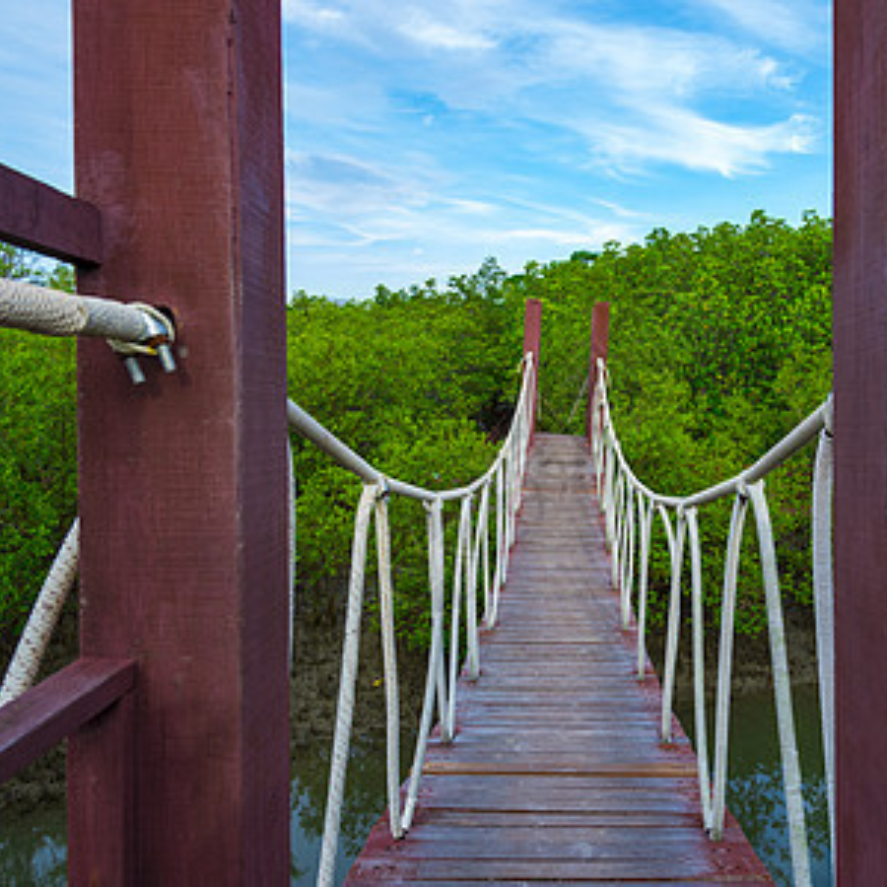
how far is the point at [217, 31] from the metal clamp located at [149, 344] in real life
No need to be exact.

I get 0.4 meters.

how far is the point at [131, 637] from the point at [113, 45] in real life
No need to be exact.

I get 0.8 meters.

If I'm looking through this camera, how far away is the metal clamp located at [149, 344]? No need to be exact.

Depth: 1.3 meters.

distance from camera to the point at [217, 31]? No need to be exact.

Estimated at 1.4 meters.

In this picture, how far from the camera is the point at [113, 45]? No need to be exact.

The point at [113, 45] sits about 1.4 meters away.

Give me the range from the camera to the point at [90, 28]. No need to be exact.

It's 1.4 meters away.

